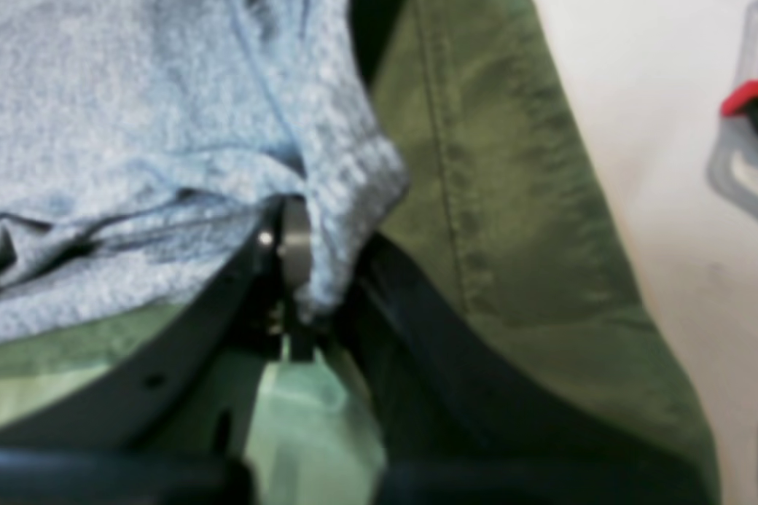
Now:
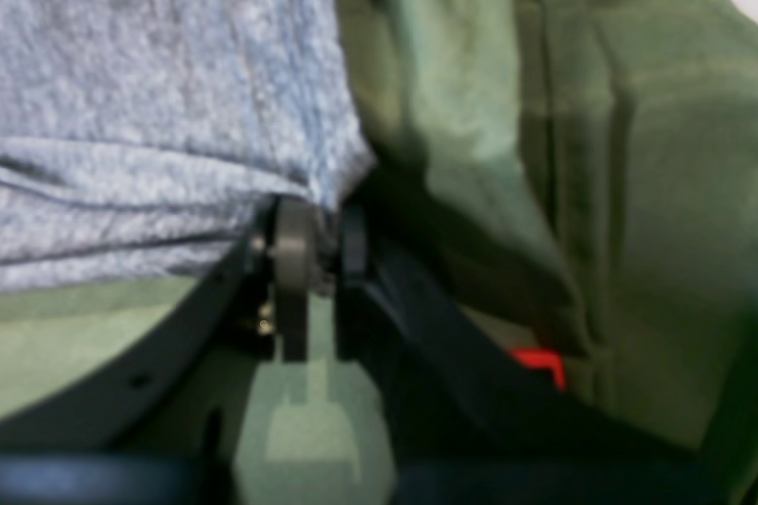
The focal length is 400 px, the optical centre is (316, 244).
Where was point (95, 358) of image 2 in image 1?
out of view
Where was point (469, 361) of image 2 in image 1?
on the gripper
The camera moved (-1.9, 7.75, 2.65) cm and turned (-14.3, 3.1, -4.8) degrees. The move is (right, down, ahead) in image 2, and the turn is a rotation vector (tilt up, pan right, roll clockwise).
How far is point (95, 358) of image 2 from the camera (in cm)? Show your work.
Same point in image 1: out of view, so can't triangulate
Depth by eye ~ 14.2 cm
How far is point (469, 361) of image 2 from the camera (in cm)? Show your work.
Same point in image 1: it moves with the camera, so can't triangulate
Depth by eye ~ 6.2 cm
